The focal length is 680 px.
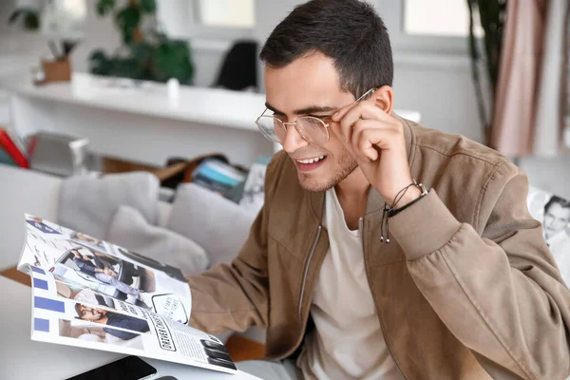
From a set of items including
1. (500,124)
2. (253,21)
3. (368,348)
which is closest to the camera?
(368,348)

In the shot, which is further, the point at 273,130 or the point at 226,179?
the point at 226,179

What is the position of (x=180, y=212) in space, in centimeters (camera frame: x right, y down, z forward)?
(-34, 7, 219)

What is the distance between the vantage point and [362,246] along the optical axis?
1.24 m

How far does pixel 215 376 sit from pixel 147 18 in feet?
15.1

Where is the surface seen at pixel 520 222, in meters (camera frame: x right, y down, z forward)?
(0.37, 0.05, 1.07)

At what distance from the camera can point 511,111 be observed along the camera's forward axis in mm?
3240

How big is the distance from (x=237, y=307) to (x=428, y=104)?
8.98ft

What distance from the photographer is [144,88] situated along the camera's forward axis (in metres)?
3.74

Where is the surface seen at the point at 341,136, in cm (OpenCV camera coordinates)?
(9, -9, 109)

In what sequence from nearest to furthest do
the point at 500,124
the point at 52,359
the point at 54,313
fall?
1. the point at 54,313
2. the point at 52,359
3. the point at 500,124

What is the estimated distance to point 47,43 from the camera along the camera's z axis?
21.3 ft

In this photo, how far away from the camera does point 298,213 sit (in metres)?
1.41

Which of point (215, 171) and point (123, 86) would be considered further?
point (123, 86)

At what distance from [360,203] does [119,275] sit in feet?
1.54

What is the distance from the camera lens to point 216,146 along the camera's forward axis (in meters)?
3.34

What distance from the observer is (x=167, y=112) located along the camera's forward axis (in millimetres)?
3094

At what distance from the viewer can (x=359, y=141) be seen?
100 cm

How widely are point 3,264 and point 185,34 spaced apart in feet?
10.4

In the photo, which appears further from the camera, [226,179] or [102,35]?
[102,35]

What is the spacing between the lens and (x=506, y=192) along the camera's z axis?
1.09m

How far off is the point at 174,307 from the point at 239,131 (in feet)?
6.66

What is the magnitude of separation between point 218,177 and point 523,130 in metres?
1.64
